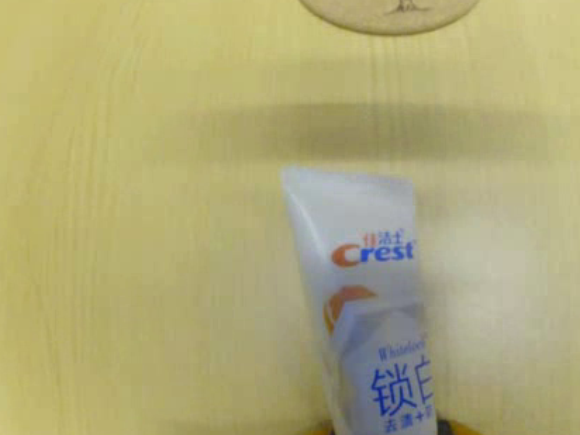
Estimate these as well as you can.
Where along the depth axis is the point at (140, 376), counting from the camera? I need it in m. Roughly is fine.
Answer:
Its depth is about 0.16 metres.
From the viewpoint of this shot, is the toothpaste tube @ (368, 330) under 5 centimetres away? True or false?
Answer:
false
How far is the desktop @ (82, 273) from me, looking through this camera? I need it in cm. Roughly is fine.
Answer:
17 centimetres, roughly.
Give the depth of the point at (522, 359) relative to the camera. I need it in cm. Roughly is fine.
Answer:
Its depth is about 14 centimetres.
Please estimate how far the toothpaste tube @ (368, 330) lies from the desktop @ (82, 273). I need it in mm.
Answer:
Roughly 125 millimetres.
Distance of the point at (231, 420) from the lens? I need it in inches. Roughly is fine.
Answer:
Maybe 6 inches.
